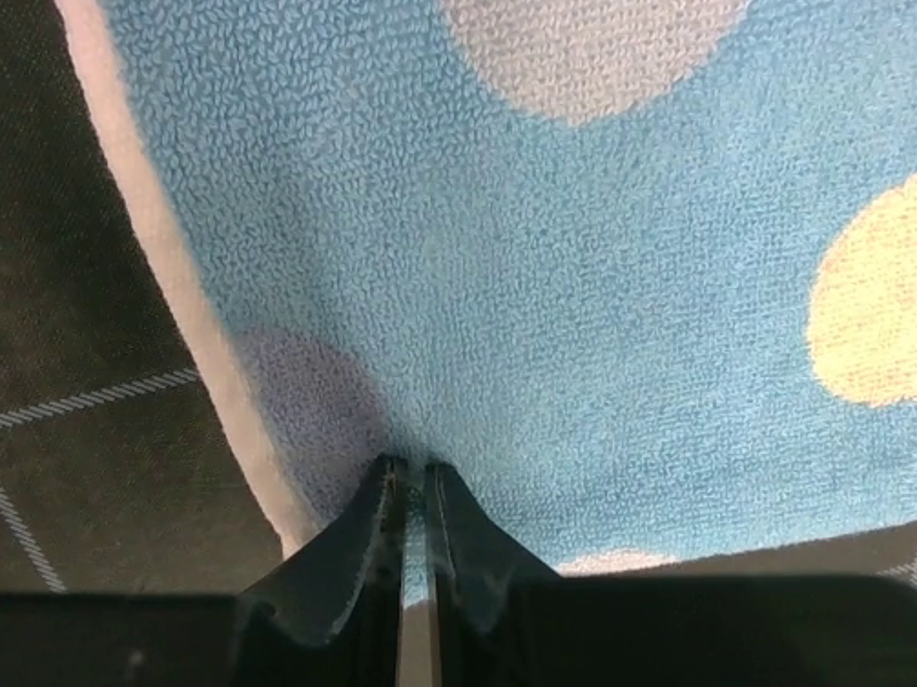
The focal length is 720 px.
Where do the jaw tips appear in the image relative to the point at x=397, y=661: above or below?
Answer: above
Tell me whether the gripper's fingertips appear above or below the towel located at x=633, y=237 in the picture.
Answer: below
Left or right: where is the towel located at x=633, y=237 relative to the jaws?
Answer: right
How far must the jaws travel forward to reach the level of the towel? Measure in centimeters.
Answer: 1.5 centimetres
